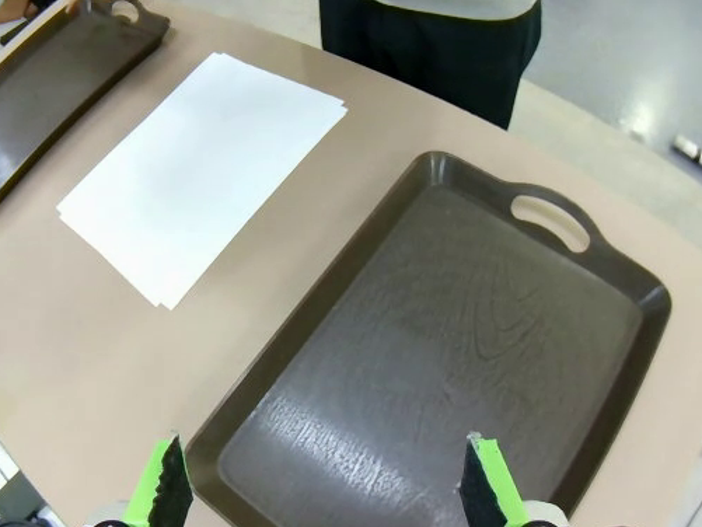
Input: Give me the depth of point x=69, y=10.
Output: 67.6 cm.
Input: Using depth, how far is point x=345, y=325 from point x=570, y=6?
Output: 225.5 cm.
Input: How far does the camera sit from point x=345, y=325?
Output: 44.4 cm.
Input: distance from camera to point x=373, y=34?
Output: 69.2 cm.
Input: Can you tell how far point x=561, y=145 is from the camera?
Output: 165.7 cm.
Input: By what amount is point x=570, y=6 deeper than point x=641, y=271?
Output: 157.5 cm.
